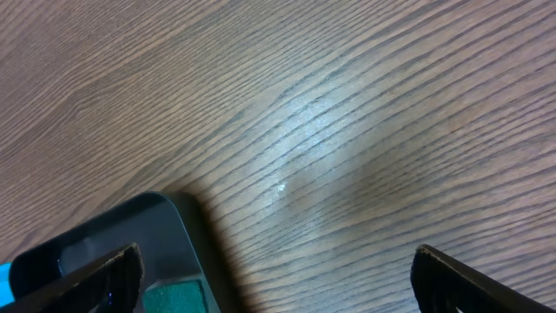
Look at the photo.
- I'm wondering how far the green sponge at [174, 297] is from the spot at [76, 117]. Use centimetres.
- It comes to 19.6 centimetres.
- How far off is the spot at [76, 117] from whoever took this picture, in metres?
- Looks like 0.275 metres.
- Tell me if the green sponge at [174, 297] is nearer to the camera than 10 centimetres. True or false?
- false
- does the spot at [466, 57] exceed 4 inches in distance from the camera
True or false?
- true
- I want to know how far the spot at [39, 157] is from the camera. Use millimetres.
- The camera is 288 millimetres from the spot at [39, 157].
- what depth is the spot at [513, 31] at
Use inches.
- That's 7.4 inches.
